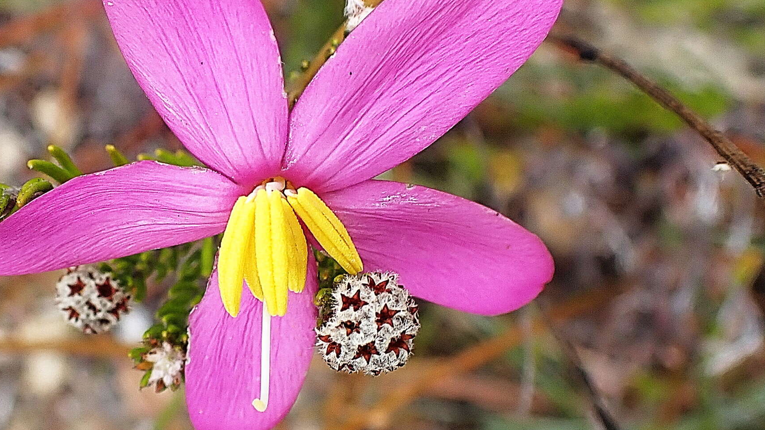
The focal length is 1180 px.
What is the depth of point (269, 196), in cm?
8.9
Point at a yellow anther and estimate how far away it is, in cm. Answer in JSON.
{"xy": [280, 250], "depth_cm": 8.7}
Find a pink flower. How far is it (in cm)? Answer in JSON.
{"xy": [286, 150], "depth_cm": 9.1}
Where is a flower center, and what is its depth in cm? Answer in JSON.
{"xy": [276, 243], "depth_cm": 8.7}
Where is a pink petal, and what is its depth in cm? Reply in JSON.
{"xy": [188, 22], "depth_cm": 8.8}
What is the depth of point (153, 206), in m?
0.090
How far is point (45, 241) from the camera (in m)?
0.088
